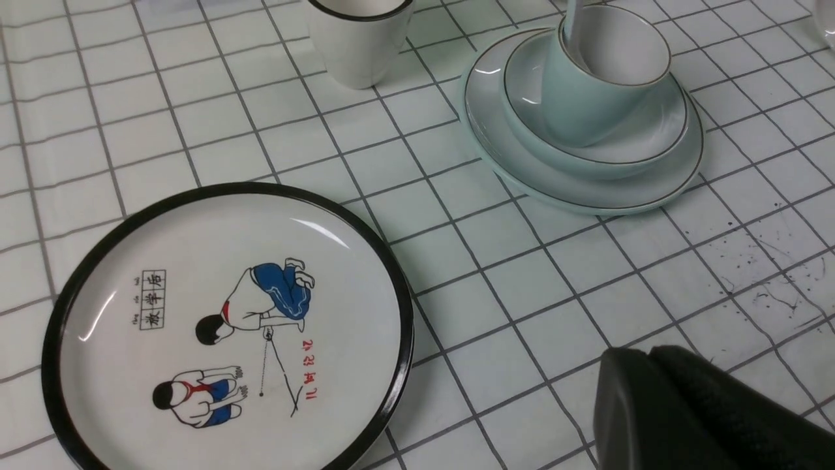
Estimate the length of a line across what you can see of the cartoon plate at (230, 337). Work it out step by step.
True size ≈ 18.7 cm
Opposite edges: (48, 326), (412, 326)
Size in the image = 412 - 48 = 364 px
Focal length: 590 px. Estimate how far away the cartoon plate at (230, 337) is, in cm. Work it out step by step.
Distance = focal length * true size / size in the image = 590 * 18.7 / 364 = 30.3 cm
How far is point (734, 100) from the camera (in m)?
0.481
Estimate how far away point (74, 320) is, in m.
0.310
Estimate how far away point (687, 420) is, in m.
0.091
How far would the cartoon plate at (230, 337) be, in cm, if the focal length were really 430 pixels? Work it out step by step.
Distance = focal length * true size / size in the image = 430 * 18.7 / 364 = 22.1 cm
